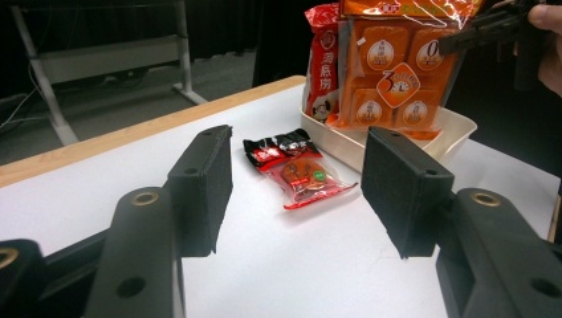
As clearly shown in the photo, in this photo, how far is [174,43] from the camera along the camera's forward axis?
176.1 centimetres

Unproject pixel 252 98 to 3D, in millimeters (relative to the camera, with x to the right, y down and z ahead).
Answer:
(-62, -132, 627)

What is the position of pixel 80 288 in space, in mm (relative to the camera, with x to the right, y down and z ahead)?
(-43, 28, 62)

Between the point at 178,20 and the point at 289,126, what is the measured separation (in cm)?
150.2

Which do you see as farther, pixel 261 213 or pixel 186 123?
pixel 186 123

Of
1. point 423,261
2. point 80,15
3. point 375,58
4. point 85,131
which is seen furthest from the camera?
point 80,15

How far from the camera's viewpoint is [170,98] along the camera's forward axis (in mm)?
1954

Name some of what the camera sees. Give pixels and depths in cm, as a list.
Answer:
- small packet [300, 174]: 38.9 cm
- orange bag [390, 73]: 38.3 cm
- tray [457, 130]: 43.3 cm

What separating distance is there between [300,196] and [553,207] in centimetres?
39.0

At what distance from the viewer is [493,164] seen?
50.3 centimetres

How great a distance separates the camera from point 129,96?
1917mm

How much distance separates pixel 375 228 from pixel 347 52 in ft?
0.771

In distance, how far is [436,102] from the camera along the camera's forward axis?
408 mm

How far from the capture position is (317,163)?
1.382 ft

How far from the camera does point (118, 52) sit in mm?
1579

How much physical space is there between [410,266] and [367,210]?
8.7cm

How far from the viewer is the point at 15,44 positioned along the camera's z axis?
156.1 cm

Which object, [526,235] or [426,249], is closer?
[526,235]
